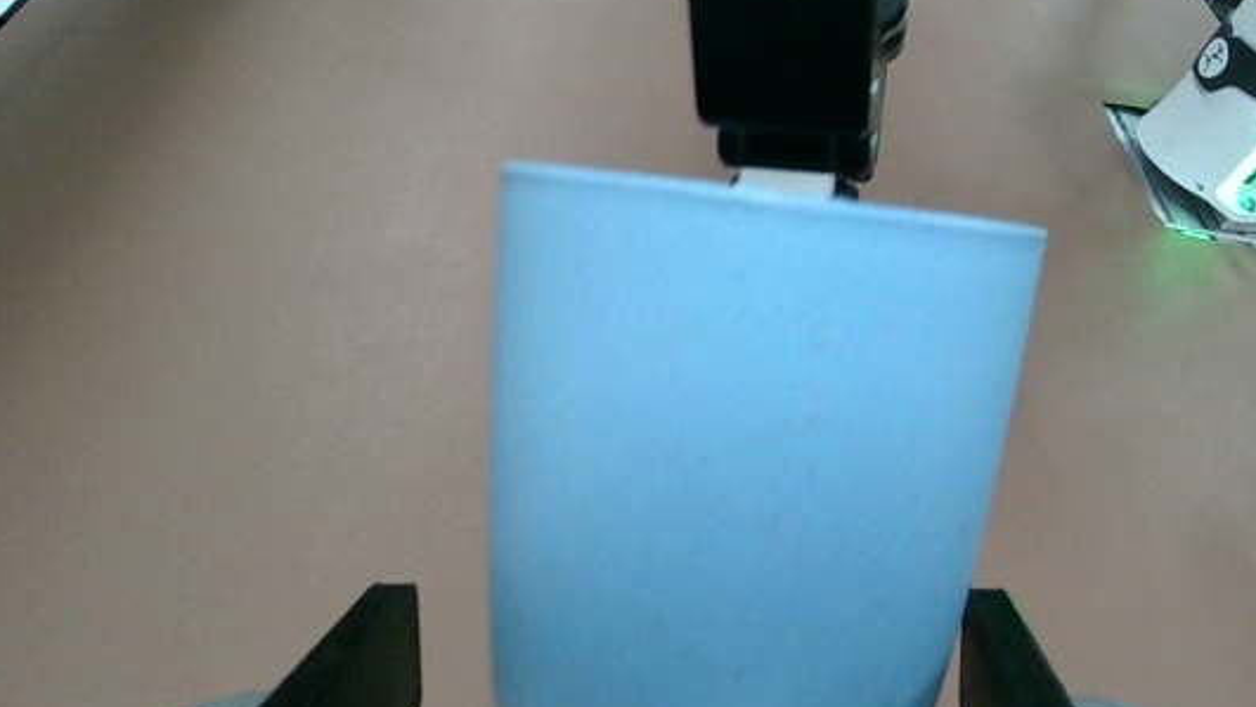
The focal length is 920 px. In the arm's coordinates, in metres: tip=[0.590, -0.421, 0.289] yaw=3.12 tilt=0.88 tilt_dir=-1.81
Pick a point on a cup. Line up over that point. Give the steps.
Cup: pixel (758, 485)
Spot straight below the gripper: (694, 605)
Gap right in the picture ≈ 0.000 m
Gap up in the picture ≈ -0.001 m
Picture right, in the arm's axes = (cos(yaw), sin(yaw)) = (cos(3.12), sin(3.12)) = (-1.000, 0.022)
Picture up, in the arm's axes = (-sin(yaw), cos(yaw)) = (-0.022, -1.000)
Move = gap right × picture right + gap up × picture up = 0.000 × (-1.000, 0.022) + (-0.001) × (-0.022, -1.000) = (0.000, 0.001) m
Target = tip + move = (0.590, -0.421) + (0.000, 0.001) = (0.590, -0.420) m
Length of the move = √(0.000² + 0.001²) = 0.001 m
Lined up before moving (within 0.02 m)? 0.001 < 0.02, so yes
